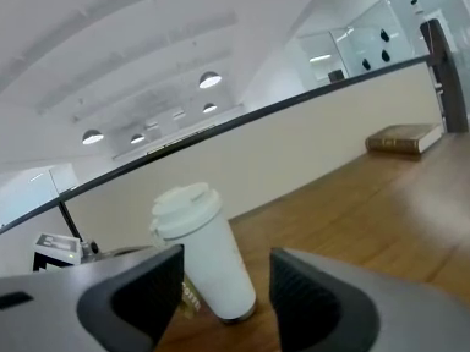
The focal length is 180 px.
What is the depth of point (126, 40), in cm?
302.7
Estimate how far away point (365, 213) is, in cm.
30.8
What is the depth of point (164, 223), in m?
0.176
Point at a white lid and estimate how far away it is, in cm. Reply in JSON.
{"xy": [181, 210], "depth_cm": 17.6}
